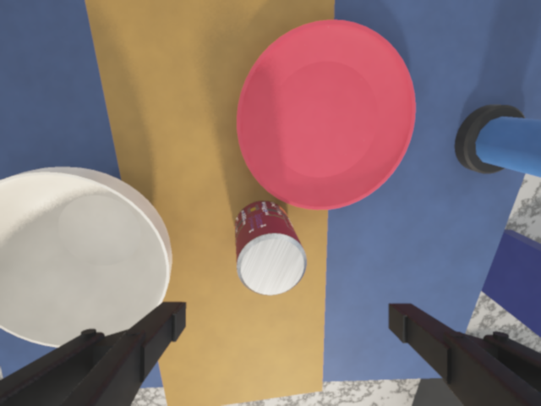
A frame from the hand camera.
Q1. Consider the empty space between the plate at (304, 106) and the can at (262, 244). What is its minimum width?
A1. around 1 centimetre

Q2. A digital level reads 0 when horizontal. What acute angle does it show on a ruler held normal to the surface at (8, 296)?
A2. around 12 deg

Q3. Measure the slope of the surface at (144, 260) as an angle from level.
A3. around 40 deg

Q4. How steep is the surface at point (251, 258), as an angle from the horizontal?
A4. around 0 deg

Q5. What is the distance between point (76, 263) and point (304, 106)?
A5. around 35 centimetres

